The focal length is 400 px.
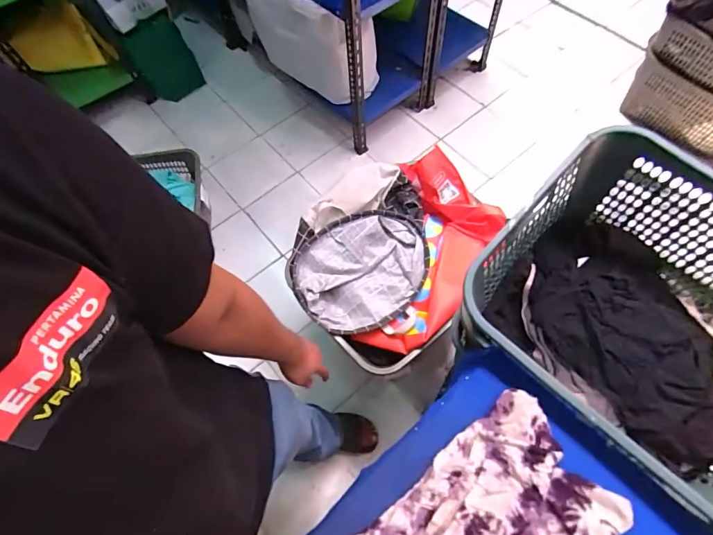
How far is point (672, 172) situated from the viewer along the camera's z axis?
0.642 m

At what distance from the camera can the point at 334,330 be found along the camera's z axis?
0.976 meters

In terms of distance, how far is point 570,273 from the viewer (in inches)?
30.66

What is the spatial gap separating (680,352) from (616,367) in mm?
108

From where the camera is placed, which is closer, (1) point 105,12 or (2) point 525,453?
(2) point 525,453

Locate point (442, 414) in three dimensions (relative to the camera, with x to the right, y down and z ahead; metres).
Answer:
(0.135, 0.231, 0.626)

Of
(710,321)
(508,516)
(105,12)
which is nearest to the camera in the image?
(508,516)

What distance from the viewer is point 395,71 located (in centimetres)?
161.8

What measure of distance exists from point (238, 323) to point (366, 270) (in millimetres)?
625

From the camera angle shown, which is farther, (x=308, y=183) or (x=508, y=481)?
(x=308, y=183)

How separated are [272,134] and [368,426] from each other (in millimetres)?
1349

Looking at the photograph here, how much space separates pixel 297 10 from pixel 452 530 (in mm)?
1462

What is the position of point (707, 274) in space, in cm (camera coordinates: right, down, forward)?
(64.7, 1.2, 73.5)

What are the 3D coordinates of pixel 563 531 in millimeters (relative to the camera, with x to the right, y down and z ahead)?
(271, 346, 524)

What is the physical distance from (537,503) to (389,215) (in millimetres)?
736

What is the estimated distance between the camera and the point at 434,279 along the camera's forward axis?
1018 mm

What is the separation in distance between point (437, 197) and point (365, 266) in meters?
0.263

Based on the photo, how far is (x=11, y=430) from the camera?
0.161 meters

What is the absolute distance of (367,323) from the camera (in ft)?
3.294

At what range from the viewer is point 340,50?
1.424 meters

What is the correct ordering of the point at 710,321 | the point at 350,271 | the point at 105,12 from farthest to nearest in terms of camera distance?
the point at 105,12, the point at 350,271, the point at 710,321

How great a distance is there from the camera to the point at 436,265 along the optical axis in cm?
104.7

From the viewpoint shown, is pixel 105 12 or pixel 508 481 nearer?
pixel 508 481
